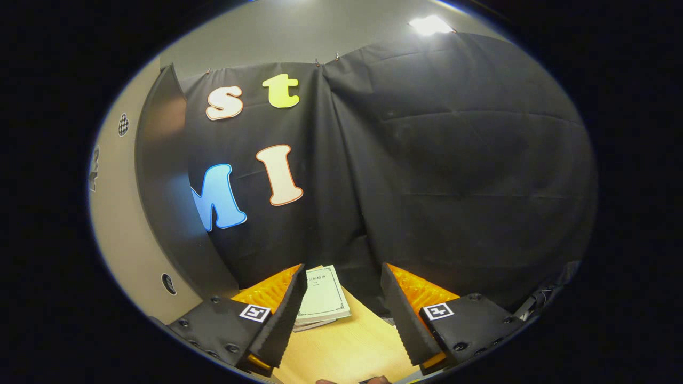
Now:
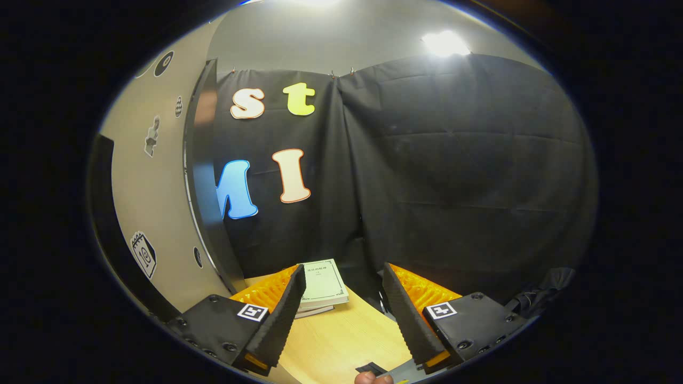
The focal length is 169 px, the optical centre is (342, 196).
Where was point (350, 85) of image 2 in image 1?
[336, 70]
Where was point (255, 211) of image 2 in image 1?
[244, 218]
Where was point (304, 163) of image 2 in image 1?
[293, 159]
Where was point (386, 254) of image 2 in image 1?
[392, 252]
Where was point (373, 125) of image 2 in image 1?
[365, 110]
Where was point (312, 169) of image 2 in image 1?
[303, 165]
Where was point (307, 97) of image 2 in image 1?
[290, 88]
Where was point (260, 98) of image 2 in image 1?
[238, 95]
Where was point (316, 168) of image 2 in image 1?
[307, 163]
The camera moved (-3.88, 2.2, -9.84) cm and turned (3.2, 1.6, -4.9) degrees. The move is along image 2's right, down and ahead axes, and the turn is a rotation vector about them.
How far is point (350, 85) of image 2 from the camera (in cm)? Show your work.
Match in image 1: (336, 70)
Lens distortion: too large to triangulate
Estimated depth ≈ 89.1 cm
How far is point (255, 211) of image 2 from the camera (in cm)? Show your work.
Match in image 1: (244, 218)
Lens distortion: too large to triangulate
Estimated depth ≈ 69.8 cm
